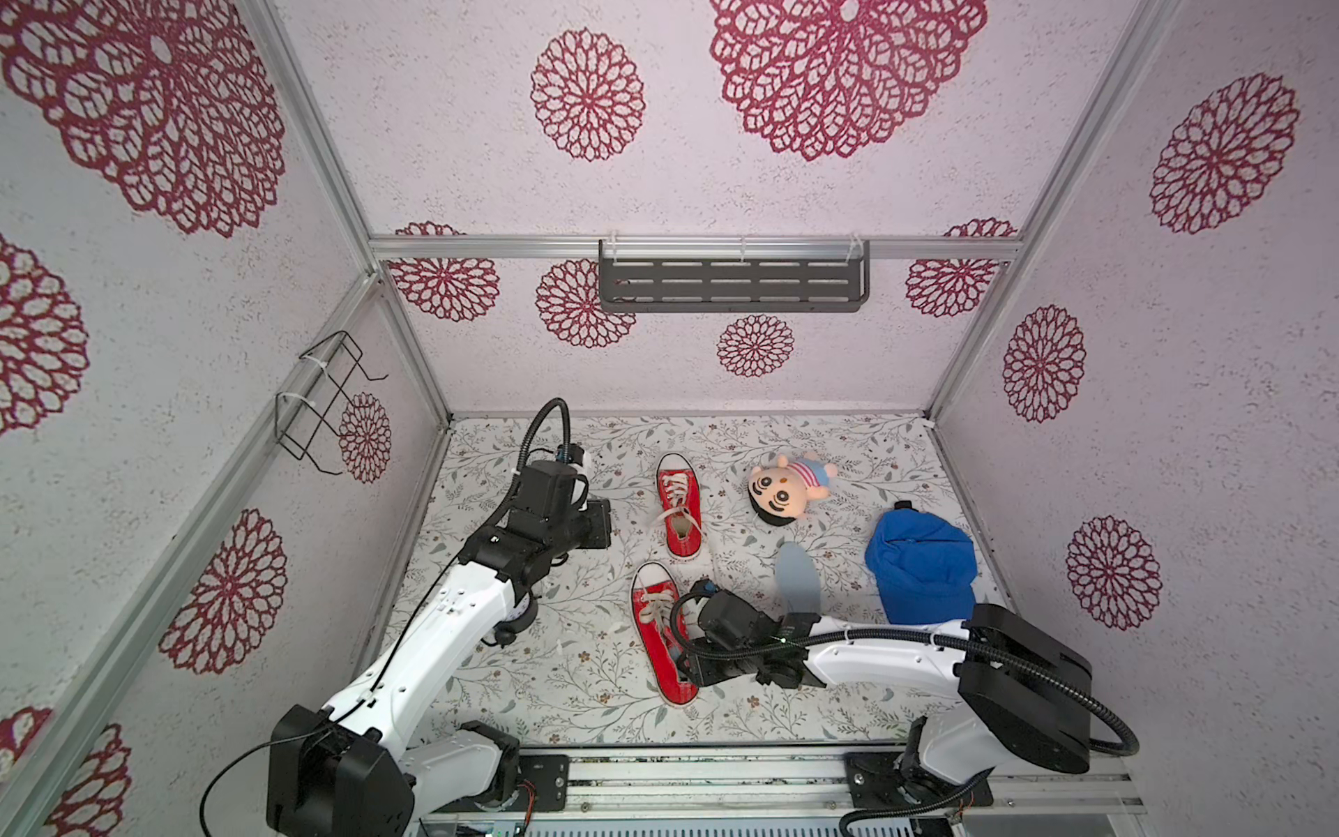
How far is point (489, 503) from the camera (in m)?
1.08
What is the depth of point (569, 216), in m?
0.92
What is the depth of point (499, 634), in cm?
88.9
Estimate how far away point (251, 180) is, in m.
0.70
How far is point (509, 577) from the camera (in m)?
0.53
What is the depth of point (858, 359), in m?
1.18
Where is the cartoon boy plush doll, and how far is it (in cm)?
(780, 492), 99.0 cm
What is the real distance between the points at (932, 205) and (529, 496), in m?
0.85
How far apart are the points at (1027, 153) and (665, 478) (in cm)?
82.9
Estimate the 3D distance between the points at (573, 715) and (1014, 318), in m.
1.09
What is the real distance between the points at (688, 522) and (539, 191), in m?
0.64
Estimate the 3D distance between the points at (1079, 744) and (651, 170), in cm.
91.7
